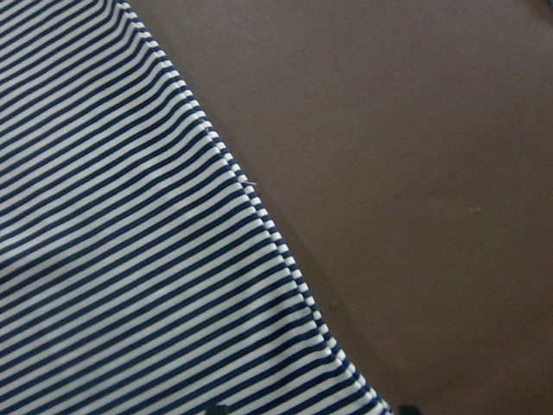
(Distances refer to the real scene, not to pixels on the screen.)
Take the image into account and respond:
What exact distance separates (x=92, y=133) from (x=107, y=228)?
0.158 ft

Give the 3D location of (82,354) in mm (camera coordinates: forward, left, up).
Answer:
(184, 90, -68)

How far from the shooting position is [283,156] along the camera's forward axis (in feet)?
0.619

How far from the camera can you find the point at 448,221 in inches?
6.99

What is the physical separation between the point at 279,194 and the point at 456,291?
0.292 feet

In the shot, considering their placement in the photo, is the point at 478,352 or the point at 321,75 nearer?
the point at 478,352

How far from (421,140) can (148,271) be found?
0.457ft

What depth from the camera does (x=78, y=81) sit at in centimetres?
20.2

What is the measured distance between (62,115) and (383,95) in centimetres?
15.9

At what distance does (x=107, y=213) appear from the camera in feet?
0.630

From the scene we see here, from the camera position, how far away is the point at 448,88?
0.185 metres

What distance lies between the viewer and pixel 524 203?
0.175 meters

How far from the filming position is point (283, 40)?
196 millimetres

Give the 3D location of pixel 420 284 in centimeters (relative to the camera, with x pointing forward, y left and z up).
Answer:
(17.5, -6.3, -3.4)

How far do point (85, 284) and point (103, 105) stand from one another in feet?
0.287

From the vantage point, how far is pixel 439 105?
0.185m

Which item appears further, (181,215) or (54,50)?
(54,50)

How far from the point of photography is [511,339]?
16.9cm

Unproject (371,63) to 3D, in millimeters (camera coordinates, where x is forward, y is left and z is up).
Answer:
(190, -45, 68)

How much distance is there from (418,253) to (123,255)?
0.443 ft
